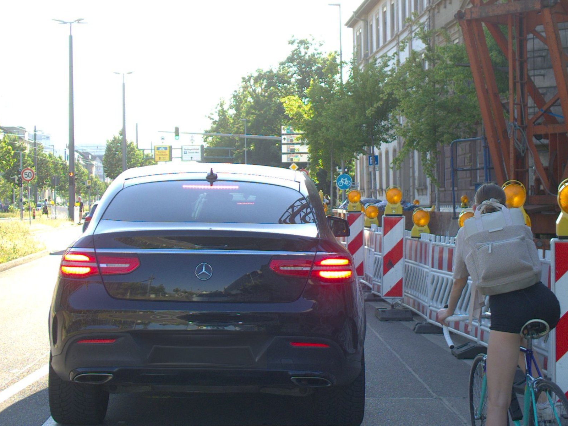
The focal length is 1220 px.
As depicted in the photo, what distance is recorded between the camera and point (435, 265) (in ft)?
49.5

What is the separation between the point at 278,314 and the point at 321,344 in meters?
0.30

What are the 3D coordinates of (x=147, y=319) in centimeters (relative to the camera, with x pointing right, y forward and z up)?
(-78, 696, -61)

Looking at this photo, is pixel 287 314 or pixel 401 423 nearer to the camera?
pixel 287 314

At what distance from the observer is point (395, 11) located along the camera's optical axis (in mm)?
64029

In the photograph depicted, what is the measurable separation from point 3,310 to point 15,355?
4.57 m

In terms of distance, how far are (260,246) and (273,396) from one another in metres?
1.29

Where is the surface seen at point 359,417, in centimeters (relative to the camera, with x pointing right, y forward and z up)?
(48, 768, -128)

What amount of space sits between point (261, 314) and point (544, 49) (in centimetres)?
1179

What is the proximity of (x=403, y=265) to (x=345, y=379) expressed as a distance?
8.36 meters

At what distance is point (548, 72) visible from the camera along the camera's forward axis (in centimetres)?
1766

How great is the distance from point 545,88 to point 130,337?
35.4 feet

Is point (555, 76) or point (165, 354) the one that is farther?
point (555, 76)

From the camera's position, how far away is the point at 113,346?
7000 millimetres

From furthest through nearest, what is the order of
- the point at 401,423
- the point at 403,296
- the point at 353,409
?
1. the point at 403,296
2. the point at 401,423
3. the point at 353,409

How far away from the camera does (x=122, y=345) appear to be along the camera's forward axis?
7.02m

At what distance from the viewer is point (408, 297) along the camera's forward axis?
1534 cm

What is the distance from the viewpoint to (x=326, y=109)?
5412cm

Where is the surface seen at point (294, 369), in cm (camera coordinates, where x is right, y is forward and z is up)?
(6, 698, -89)

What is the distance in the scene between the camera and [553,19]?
48.2ft

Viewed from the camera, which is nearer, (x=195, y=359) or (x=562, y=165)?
(x=195, y=359)

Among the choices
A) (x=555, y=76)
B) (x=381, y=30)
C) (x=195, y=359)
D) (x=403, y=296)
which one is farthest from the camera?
(x=381, y=30)

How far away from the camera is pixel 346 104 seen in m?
43.5
